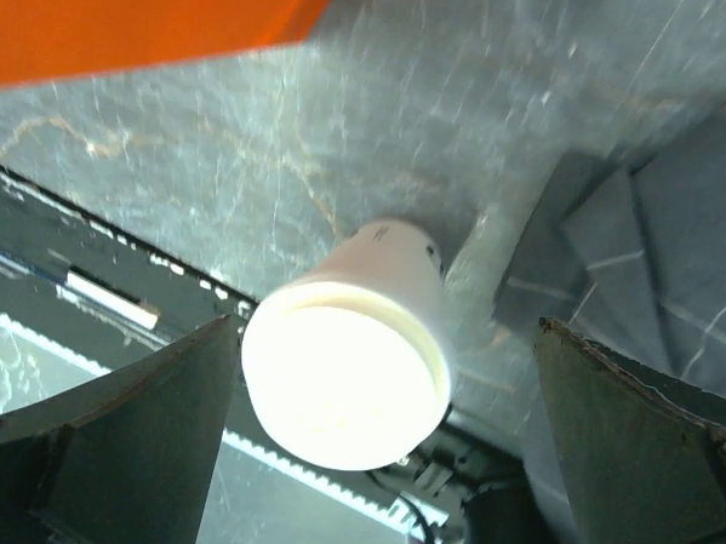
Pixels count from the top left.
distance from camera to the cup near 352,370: 20.6 cm.
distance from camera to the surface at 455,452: 35.9 cm.
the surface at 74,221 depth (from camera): 35.8 cm.
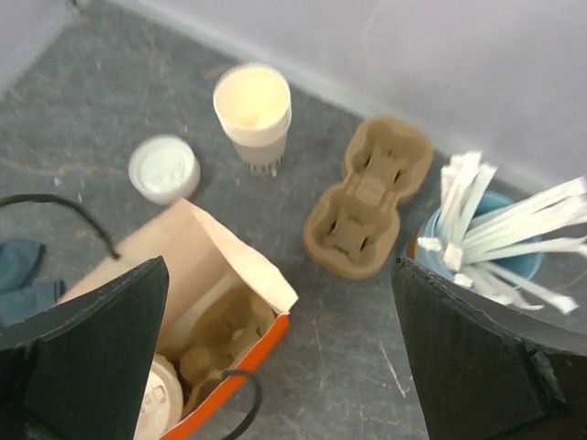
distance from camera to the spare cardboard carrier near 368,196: 49.1 cm.
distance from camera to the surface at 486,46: 44.6 cm.
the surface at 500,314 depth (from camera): 9.1 cm.
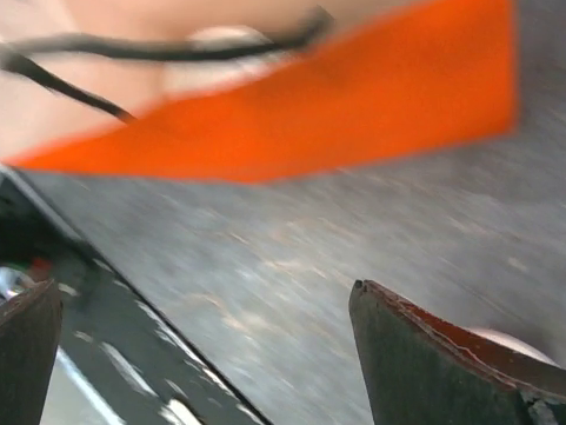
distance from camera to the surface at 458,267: 39.3 cm.
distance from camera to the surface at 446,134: 36.8 cm.
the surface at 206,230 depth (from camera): 47.6 cm.
